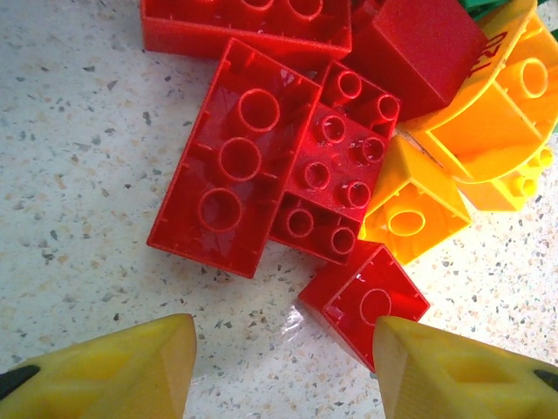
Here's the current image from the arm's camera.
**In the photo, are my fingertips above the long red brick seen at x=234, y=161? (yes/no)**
No.

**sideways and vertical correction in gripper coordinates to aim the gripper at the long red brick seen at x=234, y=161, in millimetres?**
Go 15 millimetres left and 39 millimetres up.

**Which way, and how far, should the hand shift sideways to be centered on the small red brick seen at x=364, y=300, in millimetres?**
My estimate is 27 millimetres right.

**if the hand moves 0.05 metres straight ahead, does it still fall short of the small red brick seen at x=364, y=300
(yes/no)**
No.

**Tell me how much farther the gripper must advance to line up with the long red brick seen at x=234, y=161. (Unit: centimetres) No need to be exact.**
3 centimetres more.

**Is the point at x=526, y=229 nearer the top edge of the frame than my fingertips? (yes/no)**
Yes.

